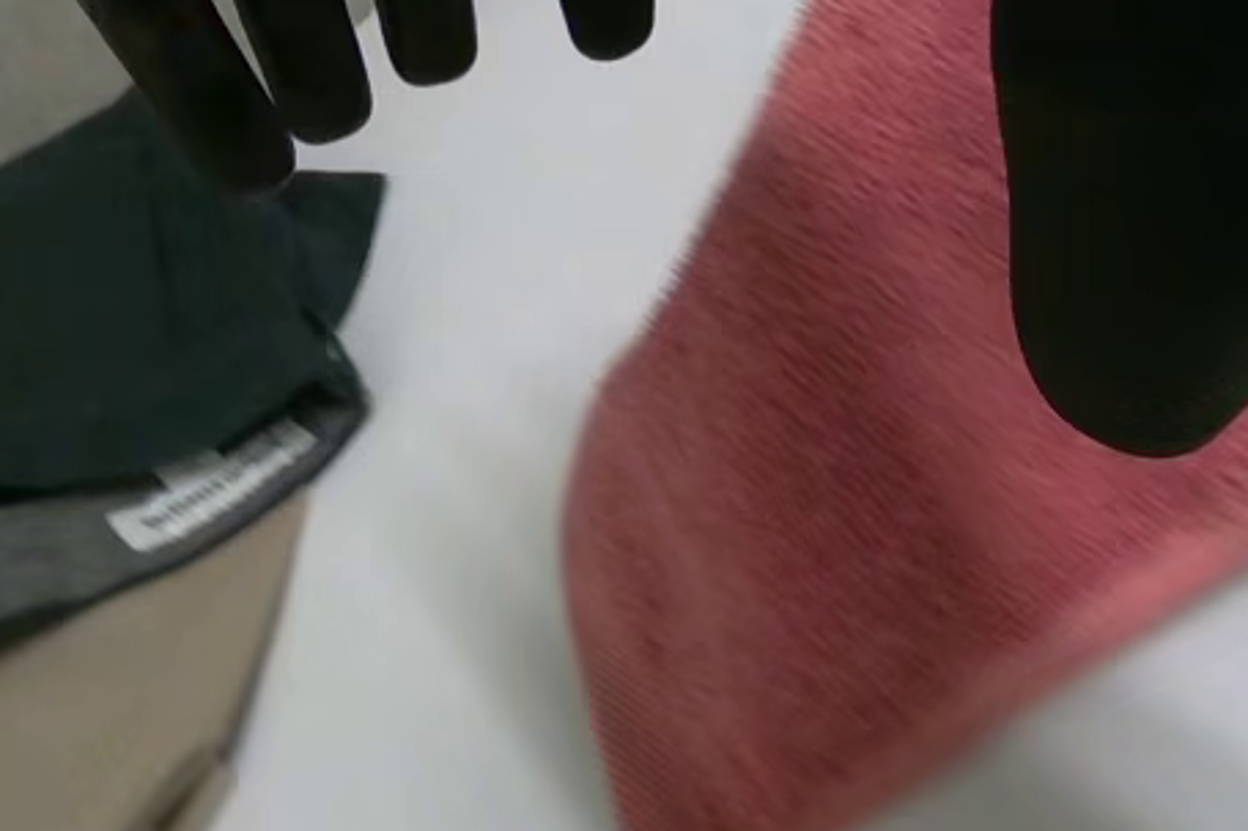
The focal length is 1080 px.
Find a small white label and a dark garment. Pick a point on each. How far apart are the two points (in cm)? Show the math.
Small white label: pixel (201, 492), depth: about 35.5 cm
Dark garment: pixel (86, 322), depth: about 37.8 cm
Gap across the image: about 7.5 cm
Depth gap = 37.8 - 35.5 = 2.3 cm
Total distance = sqrt(gap across the image^2 + depth gap^2) = sqrt(7.5^2 + 2.3^2) = 7.8 cm
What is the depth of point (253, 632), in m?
0.322
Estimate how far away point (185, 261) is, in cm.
40.8
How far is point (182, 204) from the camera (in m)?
0.432
